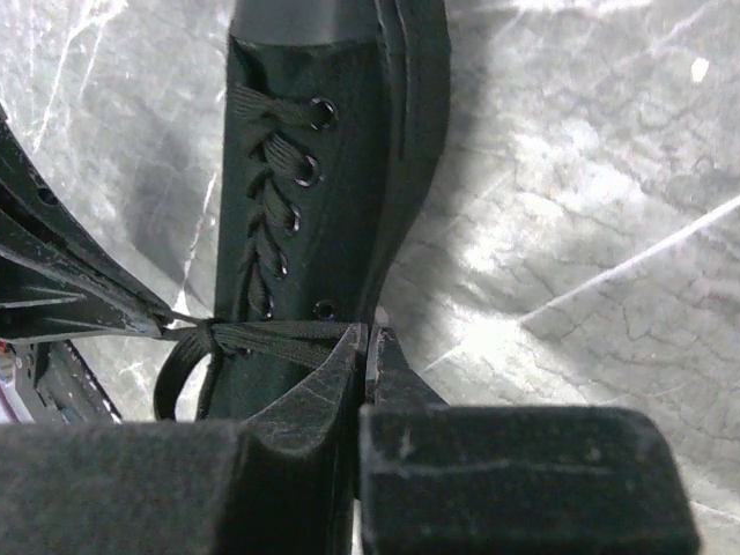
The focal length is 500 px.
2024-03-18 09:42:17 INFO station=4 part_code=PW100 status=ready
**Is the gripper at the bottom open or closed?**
Closed, or nearly so.

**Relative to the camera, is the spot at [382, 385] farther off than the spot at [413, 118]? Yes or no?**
No

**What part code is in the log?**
The part code in the log is PW100.

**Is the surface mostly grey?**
Yes, the surface is mostly grey.

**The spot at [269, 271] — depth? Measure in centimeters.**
16.8 cm

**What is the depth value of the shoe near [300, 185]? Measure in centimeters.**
15.6 cm

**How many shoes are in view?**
There is one shoe in view.

